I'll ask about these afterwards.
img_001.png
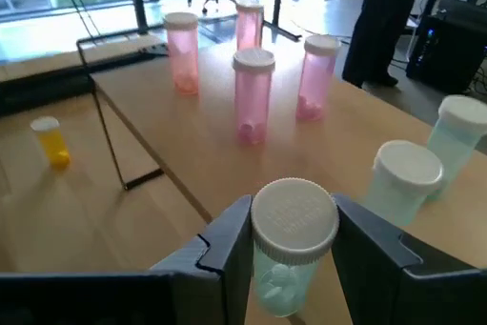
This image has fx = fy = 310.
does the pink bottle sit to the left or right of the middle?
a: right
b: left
a: right
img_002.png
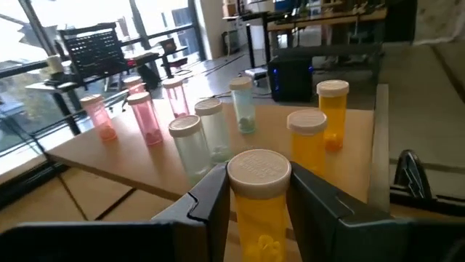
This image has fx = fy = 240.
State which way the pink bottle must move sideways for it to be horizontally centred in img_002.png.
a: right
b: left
a: right
